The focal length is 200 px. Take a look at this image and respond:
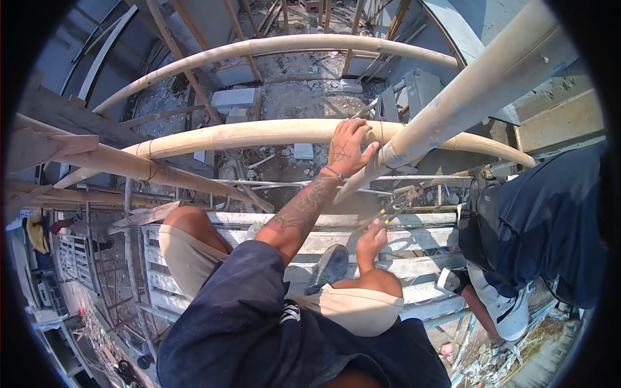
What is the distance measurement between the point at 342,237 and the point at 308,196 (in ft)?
1.14

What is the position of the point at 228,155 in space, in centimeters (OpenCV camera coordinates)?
(-117.8, -62.4, 267.0)

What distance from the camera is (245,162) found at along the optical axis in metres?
2.67

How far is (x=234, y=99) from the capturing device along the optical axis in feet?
6.93

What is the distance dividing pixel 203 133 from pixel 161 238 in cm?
29.8

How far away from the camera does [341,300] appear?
0.921 feet

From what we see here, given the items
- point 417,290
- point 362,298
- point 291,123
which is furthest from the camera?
point 417,290

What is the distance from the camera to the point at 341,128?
1.417ft

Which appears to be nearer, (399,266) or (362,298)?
(362,298)

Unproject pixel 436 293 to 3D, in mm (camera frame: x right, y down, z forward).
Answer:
(532, 403, 646)

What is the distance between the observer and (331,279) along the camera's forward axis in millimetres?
600

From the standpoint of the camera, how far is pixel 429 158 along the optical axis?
5.611ft

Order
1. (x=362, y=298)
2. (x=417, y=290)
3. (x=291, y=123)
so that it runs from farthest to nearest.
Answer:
(x=417, y=290)
(x=291, y=123)
(x=362, y=298)

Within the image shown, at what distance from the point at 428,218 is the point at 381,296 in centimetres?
56.4

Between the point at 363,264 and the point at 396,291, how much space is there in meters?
0.21

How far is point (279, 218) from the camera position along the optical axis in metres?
0.34

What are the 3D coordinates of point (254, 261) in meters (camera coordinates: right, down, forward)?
(-0.076, 0.087, 0.257)

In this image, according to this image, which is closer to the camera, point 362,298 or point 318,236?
point 362,298

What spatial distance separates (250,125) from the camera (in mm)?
440

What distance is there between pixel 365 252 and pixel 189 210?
394 mm

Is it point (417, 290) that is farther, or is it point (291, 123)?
point (417, 290)

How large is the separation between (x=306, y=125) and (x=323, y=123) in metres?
0.04

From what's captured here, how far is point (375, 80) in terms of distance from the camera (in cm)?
268.3
